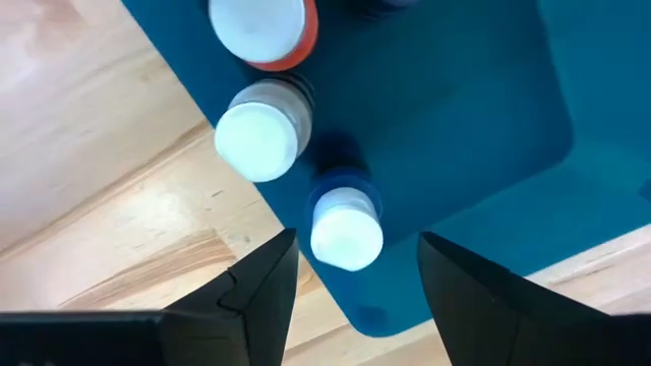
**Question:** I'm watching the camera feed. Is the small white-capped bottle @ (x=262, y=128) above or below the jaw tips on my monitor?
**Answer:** above

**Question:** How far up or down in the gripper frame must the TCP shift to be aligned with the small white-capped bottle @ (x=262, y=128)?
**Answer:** up: 0.036 m

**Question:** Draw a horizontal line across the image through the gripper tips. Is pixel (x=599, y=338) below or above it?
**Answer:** below

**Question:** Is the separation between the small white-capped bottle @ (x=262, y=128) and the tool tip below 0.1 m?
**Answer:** yes

